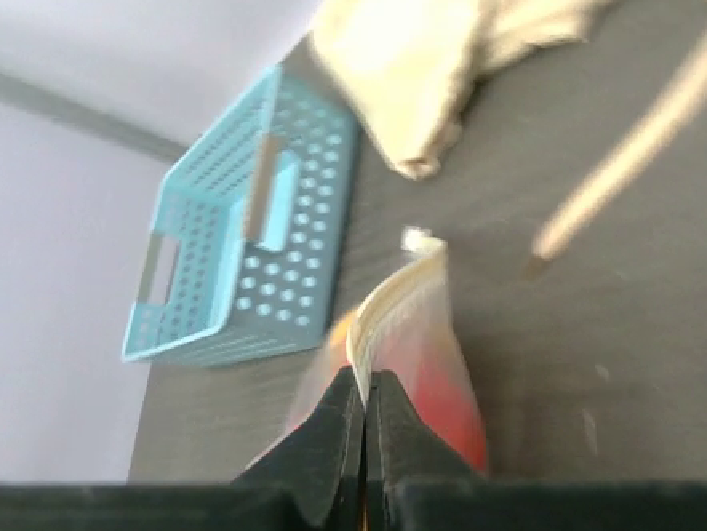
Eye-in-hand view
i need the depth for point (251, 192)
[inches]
17.1 inches from the camera.
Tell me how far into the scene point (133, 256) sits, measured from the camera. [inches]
About 37.3 inches from the camera.
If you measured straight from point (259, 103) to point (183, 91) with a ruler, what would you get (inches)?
~16.1 inches
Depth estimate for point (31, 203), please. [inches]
It's about 35.1 inches away.
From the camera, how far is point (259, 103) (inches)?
Roughly 20.7 inches from the viewpoint.
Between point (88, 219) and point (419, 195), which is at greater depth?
Probably point (88, 219).
